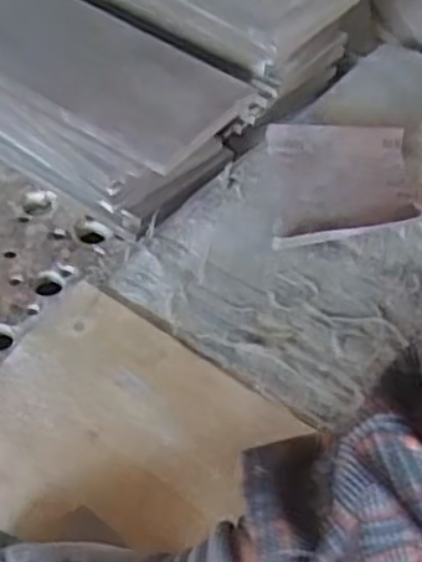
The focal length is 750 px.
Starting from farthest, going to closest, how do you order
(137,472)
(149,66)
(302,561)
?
1. (149,66)
2. (137,472)
3. (302,561)

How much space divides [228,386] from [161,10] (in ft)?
1.21

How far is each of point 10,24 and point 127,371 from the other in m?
0.33

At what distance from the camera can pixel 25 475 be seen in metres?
0.44

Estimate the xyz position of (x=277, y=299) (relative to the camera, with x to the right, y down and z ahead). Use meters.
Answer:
(0.049, 0.016, 0.564)

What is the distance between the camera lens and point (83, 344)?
1.702 feet

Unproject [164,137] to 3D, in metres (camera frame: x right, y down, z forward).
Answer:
(-0.035, -0.104, 0.587)

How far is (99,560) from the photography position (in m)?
0.35

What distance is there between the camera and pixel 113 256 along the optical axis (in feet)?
2.12

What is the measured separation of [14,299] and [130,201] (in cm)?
12.6

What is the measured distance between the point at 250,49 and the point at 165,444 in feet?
1.17

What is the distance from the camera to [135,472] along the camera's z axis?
0.45 metres

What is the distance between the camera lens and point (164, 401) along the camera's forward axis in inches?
19.53

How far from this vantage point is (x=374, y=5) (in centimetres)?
90.2

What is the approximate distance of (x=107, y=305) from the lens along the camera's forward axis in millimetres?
541

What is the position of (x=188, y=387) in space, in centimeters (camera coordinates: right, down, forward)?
(-1.6, 7.3, 50.3)

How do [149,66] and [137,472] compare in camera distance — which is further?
[149,66]

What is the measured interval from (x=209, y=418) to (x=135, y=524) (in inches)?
3.59

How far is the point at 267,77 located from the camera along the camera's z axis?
0.68 metres

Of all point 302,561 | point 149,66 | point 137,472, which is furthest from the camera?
point 149,66

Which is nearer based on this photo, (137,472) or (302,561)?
(302,561)

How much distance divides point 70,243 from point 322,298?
0.22m
